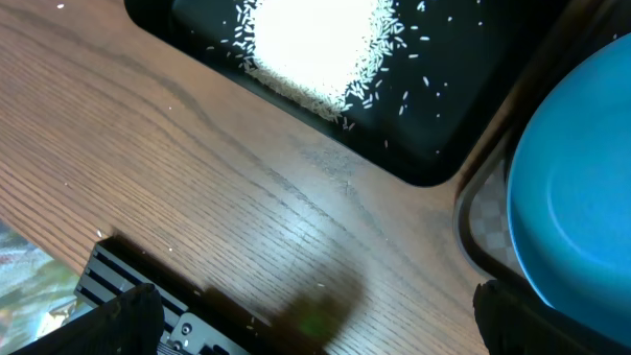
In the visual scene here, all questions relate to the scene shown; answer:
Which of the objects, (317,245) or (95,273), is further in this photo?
(95,273)

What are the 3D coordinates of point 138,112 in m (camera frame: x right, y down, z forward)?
(-0.157, -0.058, 0.301)

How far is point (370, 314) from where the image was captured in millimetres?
280

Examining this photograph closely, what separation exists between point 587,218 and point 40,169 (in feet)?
1.553

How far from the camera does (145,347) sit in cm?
9.0

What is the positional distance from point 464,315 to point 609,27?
22.5 centimetres

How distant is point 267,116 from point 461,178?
158mm

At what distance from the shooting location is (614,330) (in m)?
0.224

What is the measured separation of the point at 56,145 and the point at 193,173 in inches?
5.72

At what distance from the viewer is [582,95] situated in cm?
21.2

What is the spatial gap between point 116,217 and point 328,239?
20.2cm

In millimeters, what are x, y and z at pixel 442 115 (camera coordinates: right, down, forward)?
(93, -46, 249)

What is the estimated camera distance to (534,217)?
0.788ft

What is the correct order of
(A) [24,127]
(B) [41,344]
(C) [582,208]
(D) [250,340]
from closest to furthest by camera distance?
(B) [41,344]
(C) [582,208]
(D) [250,340]
(A) [24,127]

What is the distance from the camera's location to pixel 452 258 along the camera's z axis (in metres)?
0.262

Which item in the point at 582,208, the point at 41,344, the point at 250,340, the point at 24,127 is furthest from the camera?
the point at 24,127

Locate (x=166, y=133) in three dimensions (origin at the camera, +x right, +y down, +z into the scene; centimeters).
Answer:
(-13.1, -3.9, 29.8)

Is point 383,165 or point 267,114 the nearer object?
point 383,165

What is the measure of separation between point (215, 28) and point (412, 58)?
15.8 centimetres

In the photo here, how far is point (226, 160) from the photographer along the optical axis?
0.290 metres

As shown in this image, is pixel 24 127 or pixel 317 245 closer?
pixel 317 245

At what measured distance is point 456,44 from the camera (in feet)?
0.794

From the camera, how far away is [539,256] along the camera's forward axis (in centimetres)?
23.8
